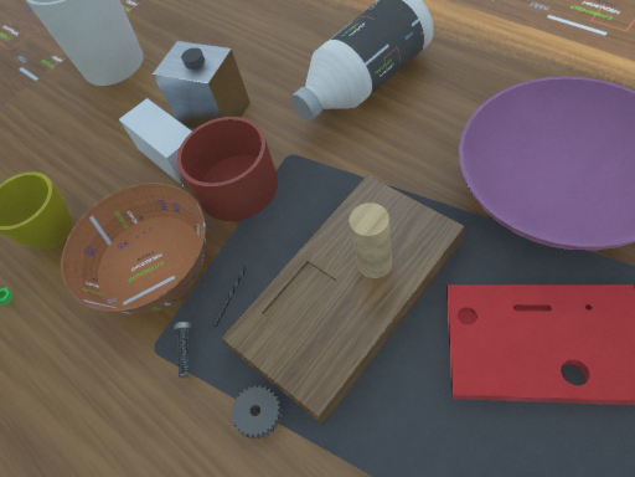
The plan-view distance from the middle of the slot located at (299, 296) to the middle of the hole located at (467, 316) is 12.7 cm.
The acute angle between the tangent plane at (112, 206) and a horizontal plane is 70°.
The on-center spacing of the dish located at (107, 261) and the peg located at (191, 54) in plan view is 18.6 cm.
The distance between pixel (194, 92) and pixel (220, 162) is 7.0 cm.
